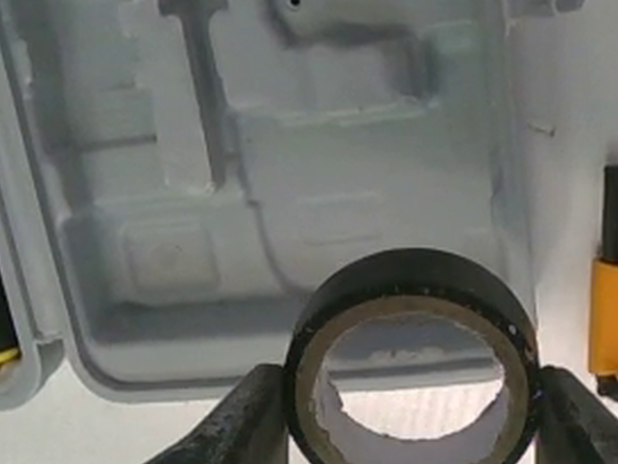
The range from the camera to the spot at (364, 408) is 24.0 cm.
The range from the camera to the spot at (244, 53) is 21.0 cm.
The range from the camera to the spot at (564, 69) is 20.5 cm.
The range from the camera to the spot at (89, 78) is 23.1 cm.
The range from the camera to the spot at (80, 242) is 23.6 cm.
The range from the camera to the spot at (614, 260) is 20.7 cm.
